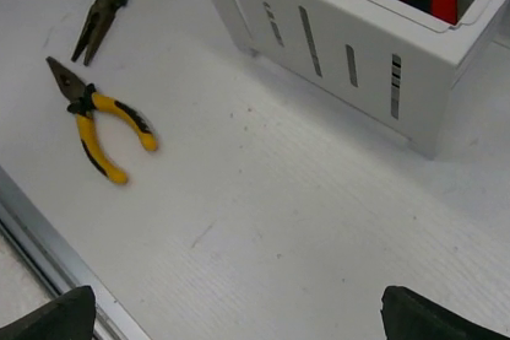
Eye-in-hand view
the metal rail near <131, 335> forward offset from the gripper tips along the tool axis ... 10.4 cm
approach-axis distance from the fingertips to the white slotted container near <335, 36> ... 17.9 cm
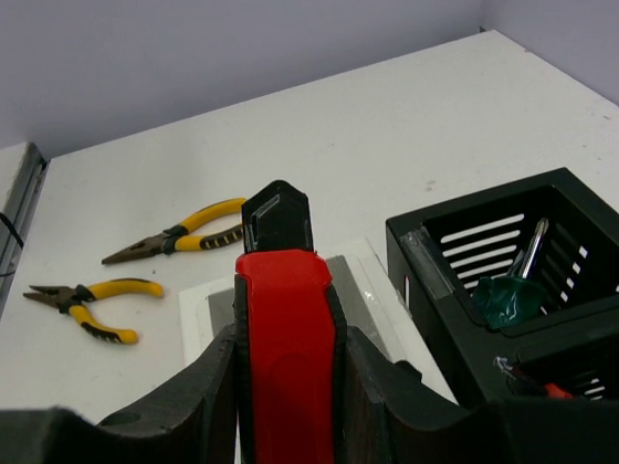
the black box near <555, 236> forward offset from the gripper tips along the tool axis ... 9.0 cm
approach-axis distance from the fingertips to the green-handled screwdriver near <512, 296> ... 6.1 cm
